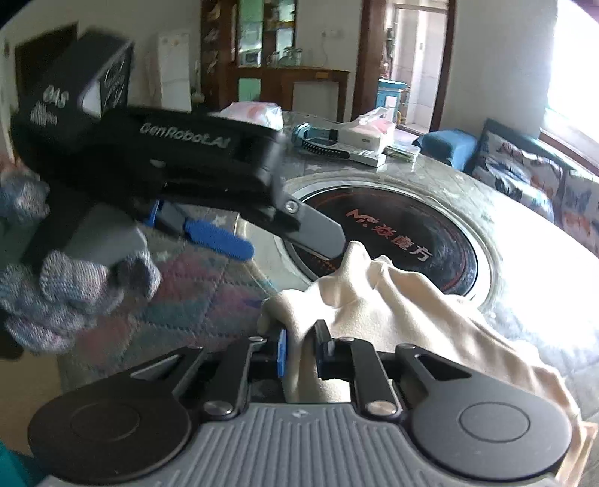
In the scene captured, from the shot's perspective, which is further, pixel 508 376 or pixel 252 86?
pixel 252 86

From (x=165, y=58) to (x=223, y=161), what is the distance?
432.8 centimetres

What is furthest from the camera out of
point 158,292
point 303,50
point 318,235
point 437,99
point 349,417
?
point 303,50

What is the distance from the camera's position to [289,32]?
237.0 centimetres

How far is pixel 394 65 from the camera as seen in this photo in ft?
10.238

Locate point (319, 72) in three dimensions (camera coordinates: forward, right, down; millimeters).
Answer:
(1914, 160, -1554)

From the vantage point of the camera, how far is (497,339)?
0.163 metres

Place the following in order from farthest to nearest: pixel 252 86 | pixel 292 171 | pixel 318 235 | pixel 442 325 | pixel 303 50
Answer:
1. pixel 252 86
2. pixel 303 50
3. pixel 292 171
4. pixel 442 325
5. pixel 318 235

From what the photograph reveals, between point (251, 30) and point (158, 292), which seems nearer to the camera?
point (158, 292)

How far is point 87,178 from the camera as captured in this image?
9.0 centimetres

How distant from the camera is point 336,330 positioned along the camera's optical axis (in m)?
0.175

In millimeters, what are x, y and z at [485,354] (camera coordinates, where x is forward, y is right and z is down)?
(157, 131, 67)

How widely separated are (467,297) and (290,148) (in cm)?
39.7

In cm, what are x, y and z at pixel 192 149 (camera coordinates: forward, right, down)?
(7.9, -3.4, -3.5)

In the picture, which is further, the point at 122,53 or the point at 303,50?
the point at 303,50

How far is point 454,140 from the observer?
3.965 feet

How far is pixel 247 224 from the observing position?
0.970 feet

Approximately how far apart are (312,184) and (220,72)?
171.09 inches

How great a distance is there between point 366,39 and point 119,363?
260.6 cm

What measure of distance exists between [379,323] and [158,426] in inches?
6.25

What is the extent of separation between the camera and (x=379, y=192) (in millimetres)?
376

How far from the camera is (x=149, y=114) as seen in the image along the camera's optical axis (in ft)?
0.255

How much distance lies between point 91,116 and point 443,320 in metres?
0.242
